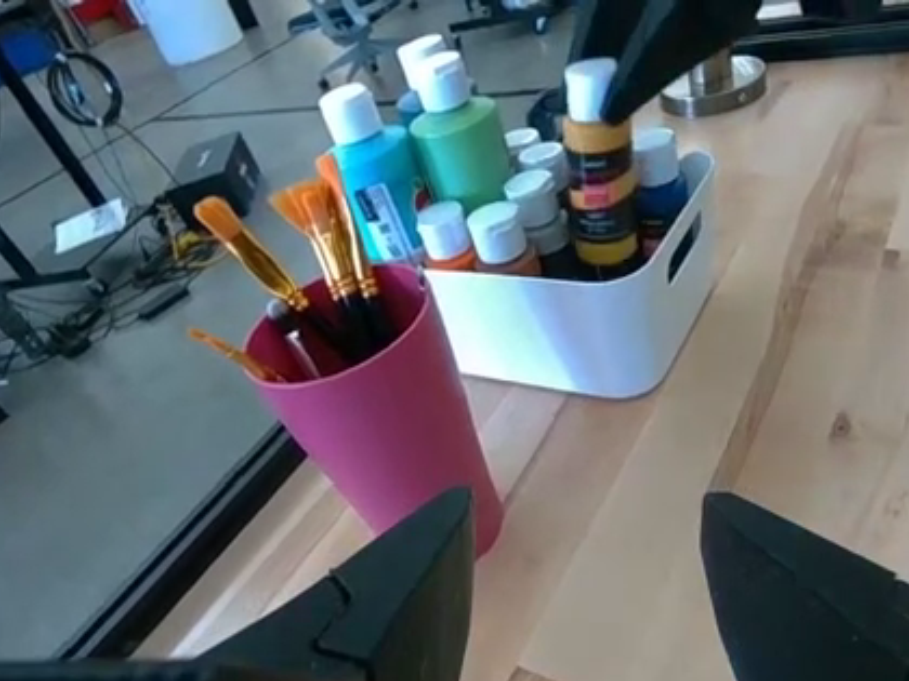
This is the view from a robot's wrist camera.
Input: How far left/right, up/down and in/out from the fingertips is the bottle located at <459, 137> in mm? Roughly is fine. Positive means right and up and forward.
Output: -43, 58, 266
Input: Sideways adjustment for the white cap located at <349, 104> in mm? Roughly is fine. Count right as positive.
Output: -97
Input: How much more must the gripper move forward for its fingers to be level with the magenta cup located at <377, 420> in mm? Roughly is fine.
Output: 140
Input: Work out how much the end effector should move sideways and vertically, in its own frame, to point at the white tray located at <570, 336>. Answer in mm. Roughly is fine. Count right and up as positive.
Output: 10, -33
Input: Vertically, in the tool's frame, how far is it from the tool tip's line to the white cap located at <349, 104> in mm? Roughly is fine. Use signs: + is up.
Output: 73
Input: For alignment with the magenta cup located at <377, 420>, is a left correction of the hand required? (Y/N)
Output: Y
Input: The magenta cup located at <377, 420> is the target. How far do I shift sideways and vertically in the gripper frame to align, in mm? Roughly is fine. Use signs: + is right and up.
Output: -64, -40
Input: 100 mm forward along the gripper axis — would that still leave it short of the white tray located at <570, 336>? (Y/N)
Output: Y
